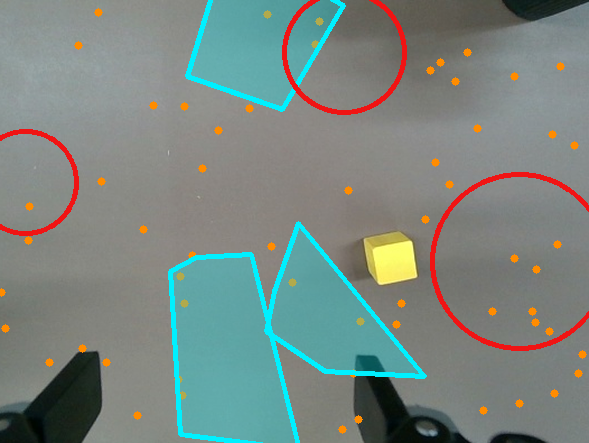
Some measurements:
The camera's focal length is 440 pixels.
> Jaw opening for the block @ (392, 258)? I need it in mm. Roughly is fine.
60mm
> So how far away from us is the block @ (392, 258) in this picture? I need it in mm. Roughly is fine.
530mm
